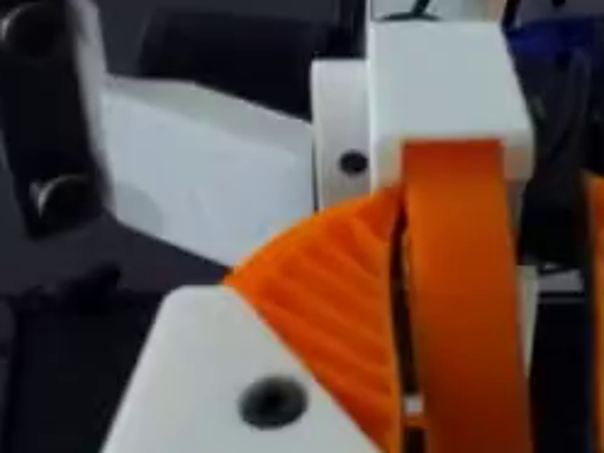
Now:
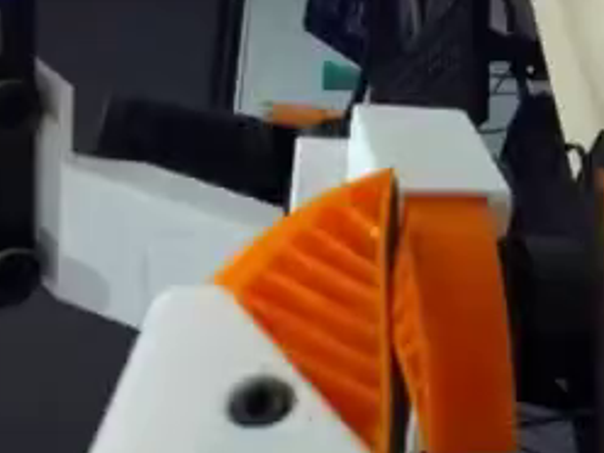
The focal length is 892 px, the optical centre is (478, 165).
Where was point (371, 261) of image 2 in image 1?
on the gripper
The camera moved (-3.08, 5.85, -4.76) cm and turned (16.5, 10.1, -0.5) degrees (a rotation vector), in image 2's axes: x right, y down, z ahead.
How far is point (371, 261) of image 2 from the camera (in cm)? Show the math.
In image 1: it moves with the camera, so can't triangulate
Depth by eye ≈ 14.3 cm
